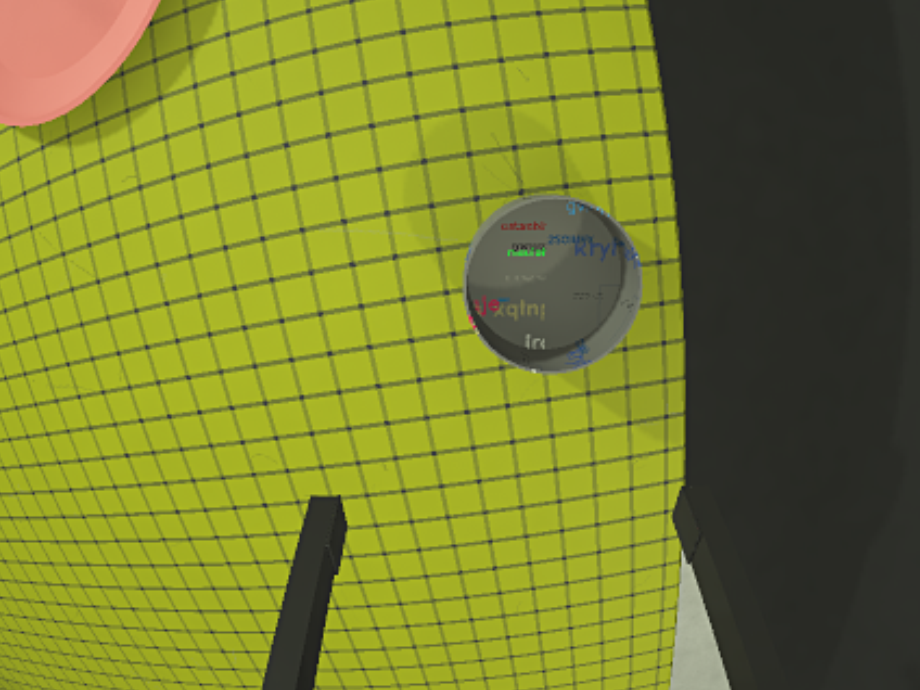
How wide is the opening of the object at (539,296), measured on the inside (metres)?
0.07
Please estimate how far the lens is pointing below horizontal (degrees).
72
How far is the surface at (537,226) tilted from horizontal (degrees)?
0
